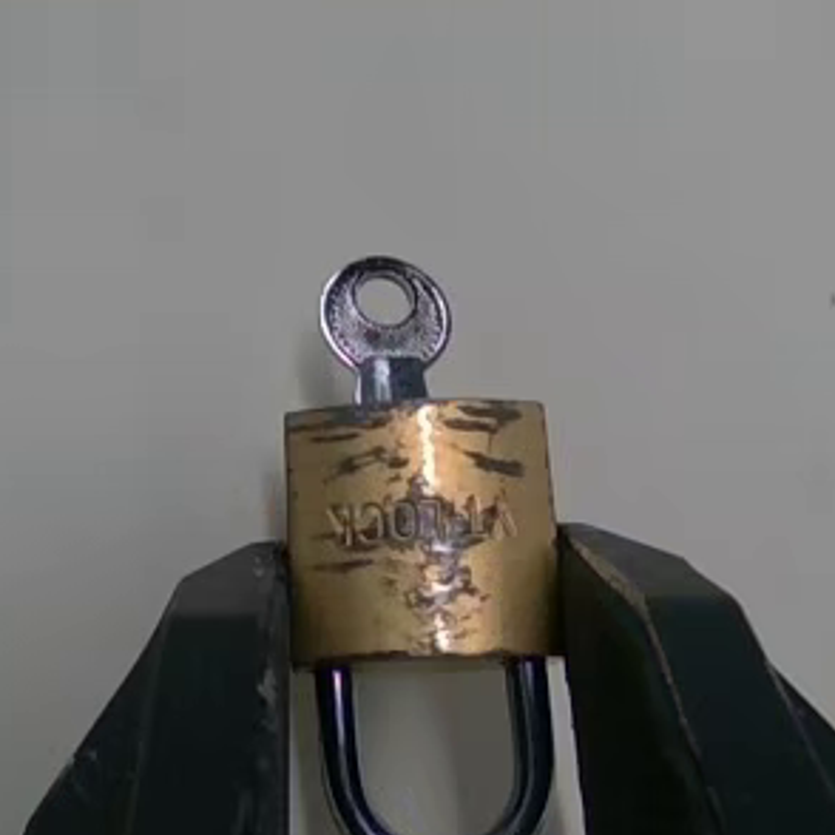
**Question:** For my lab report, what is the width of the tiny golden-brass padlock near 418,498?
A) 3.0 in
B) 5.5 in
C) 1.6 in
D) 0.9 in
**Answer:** D

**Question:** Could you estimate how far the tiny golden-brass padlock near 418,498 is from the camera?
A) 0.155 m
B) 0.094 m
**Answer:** B

